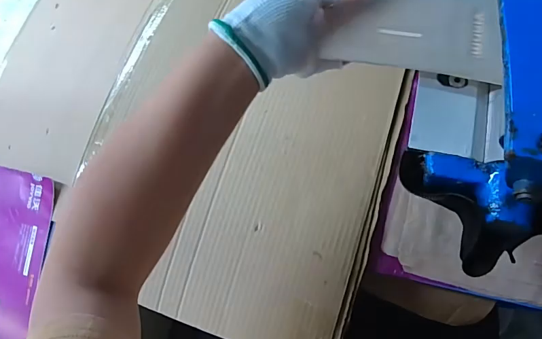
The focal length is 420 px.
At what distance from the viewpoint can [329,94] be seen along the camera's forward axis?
480 mm

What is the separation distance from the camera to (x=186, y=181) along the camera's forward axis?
0.922ft

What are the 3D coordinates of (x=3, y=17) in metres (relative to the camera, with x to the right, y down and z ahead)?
(-0.602, -0.338, 0.741)

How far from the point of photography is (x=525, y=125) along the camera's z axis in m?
0.168

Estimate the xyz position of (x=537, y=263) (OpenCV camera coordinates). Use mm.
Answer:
(278, 97, 369)

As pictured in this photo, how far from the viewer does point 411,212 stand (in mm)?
417

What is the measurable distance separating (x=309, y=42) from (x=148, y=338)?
0.596m

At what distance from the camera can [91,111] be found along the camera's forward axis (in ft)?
1.878

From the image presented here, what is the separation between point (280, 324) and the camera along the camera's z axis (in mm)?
407

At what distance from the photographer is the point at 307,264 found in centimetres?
42.2

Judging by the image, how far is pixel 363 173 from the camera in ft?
1.439

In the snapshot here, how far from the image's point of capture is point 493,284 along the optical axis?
0.377 metres

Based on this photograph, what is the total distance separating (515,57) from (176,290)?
0.400m

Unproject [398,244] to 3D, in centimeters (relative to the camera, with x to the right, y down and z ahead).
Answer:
(13.1, 7.8, 41.6)
